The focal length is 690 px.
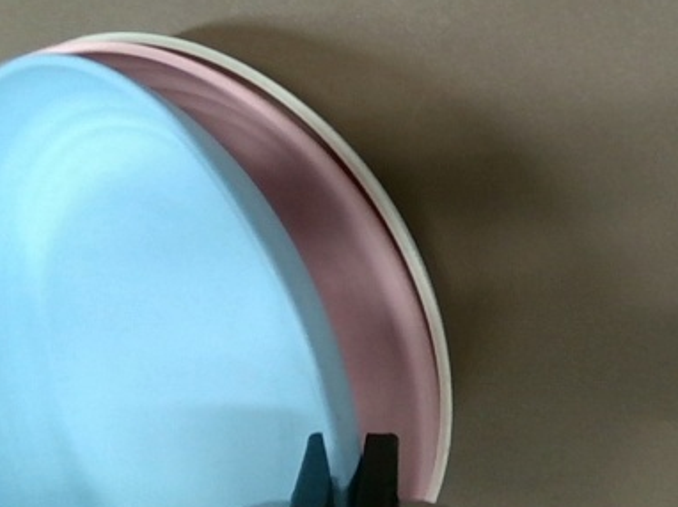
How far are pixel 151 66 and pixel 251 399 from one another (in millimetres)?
106

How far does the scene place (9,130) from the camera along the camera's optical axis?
0.22m

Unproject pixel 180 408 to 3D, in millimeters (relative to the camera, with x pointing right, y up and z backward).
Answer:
(-52, -51, -234)

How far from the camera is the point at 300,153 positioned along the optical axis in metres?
0.19

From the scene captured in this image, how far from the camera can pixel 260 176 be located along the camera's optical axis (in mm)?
186

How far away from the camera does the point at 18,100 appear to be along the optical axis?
0.678 ft

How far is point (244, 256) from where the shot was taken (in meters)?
0.21

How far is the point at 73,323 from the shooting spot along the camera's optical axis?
9.88 inches

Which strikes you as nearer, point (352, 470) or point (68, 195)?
point (352, 470)

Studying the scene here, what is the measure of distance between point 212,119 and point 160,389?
0.10m

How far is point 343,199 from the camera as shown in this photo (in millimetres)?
187

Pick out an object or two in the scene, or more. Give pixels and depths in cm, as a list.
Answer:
- cream-beige plate (425, 309): 18.6 cm
- pale blue plate (112, 327): 24.2 cm
- pale pink plate (359, 273): 18.4 cm

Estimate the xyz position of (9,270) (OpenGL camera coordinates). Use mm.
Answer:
(-116, -6, -253)

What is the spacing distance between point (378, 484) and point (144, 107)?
0.12 m

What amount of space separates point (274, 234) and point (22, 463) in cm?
16.3

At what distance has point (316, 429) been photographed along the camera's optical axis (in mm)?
204

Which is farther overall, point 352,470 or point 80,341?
point 80,341
